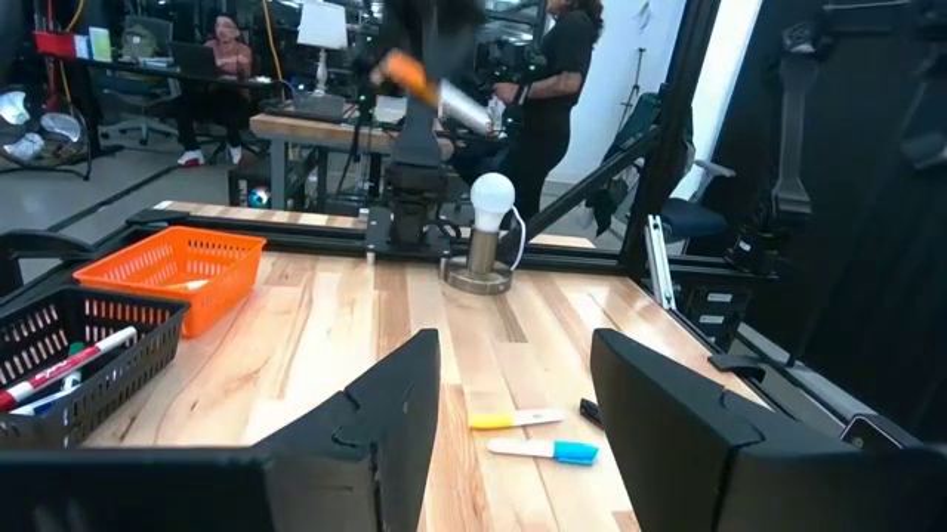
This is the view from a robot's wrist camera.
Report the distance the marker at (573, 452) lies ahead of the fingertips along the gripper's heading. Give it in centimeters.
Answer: 20.7 cm
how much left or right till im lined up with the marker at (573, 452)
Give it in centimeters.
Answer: 6.5 cm right
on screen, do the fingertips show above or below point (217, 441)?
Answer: above
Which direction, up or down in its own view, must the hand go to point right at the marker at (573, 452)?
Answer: down
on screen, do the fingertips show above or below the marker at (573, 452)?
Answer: above
